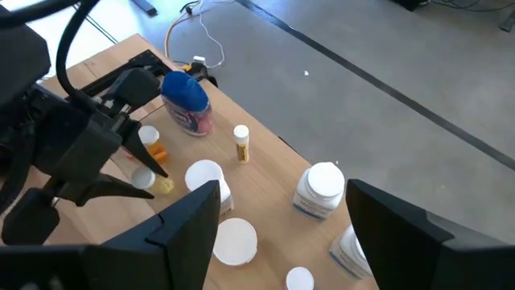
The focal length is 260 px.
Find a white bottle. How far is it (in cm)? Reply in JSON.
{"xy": [320, 188], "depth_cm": 26.6}
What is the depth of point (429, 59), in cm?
194.3
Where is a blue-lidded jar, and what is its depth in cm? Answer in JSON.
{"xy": [185, 97], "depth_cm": 32.2}
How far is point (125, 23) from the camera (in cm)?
207.2
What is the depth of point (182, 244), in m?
0.07
